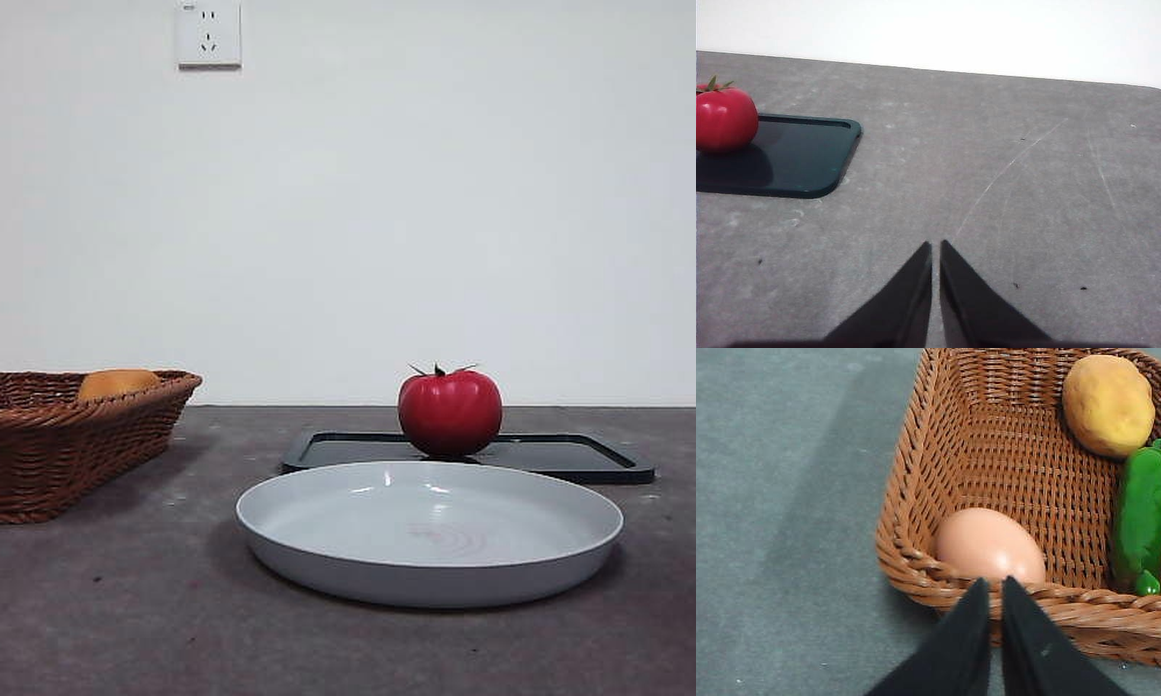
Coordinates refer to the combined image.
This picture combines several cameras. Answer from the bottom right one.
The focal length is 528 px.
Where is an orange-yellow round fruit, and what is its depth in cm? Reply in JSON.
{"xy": [1110, 403], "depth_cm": 36.7}
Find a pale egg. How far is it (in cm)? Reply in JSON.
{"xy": [988, 546], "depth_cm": 23.8}
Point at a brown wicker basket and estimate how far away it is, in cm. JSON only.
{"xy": [966, 419], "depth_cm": 40.3}
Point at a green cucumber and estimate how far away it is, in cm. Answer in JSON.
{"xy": [1141, 516], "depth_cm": 29.9}
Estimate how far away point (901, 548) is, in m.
0.21
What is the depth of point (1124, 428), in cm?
36.3
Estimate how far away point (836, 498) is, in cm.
31.8
